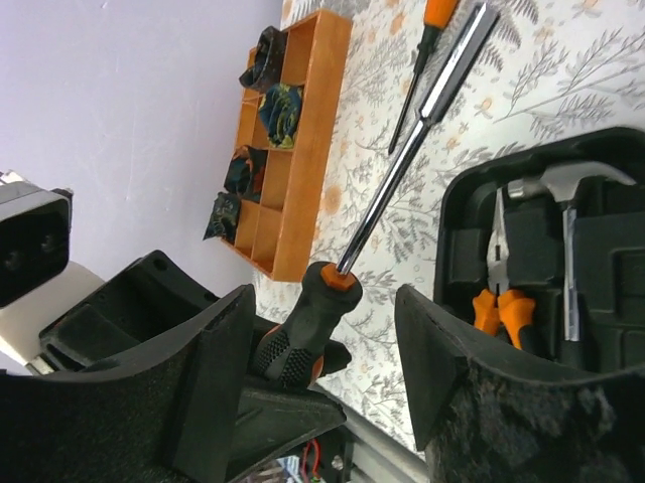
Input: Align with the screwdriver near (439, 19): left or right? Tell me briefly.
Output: right
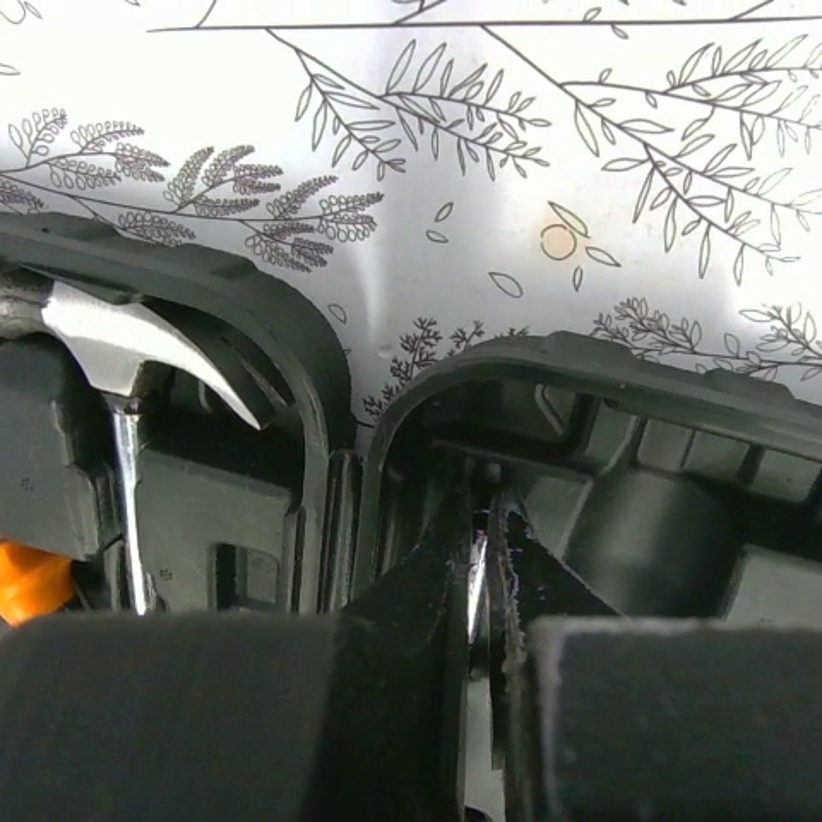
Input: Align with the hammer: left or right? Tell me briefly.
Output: left
